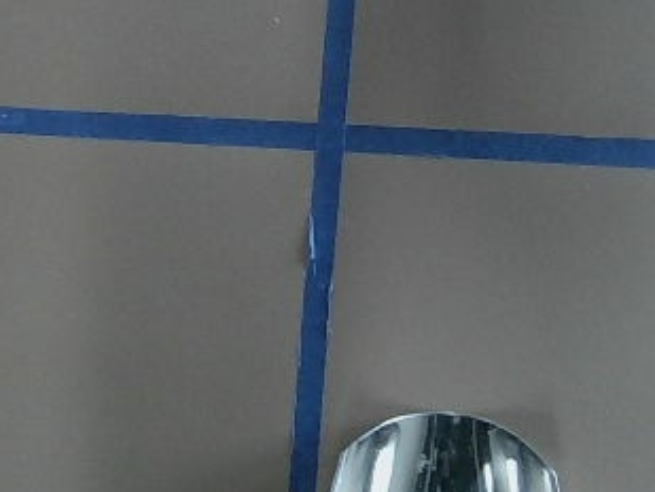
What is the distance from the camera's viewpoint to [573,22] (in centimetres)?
34.2

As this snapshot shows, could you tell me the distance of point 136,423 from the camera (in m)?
0.354

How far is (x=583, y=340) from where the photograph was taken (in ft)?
1.099

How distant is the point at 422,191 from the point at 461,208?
15mm

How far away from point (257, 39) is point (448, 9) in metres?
0.069

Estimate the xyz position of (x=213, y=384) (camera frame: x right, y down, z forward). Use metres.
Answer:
(-0.041, 0.050, 0.351)

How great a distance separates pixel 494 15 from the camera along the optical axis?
0.345m

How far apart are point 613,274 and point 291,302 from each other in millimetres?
112

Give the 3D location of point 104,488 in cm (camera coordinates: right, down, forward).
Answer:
(-8.1, 8.8, 35.4)

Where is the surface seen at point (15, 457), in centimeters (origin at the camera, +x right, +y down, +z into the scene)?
(-11.5, 7.8, 35.9)

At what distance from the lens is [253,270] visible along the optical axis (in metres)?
0.351

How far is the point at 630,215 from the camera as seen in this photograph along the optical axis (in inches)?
13.20

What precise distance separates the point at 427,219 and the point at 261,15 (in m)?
0.095

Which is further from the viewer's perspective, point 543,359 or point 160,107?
point 160,107

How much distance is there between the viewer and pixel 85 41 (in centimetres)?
36.4

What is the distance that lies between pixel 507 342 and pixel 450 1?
0.122m

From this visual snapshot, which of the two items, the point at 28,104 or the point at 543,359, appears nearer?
the point at 543,359

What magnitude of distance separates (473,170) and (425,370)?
0.235 feet

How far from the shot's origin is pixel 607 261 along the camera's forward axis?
0.336 meters

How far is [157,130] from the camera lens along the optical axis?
35.9cm

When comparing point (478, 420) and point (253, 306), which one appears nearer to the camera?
point (478, 420)
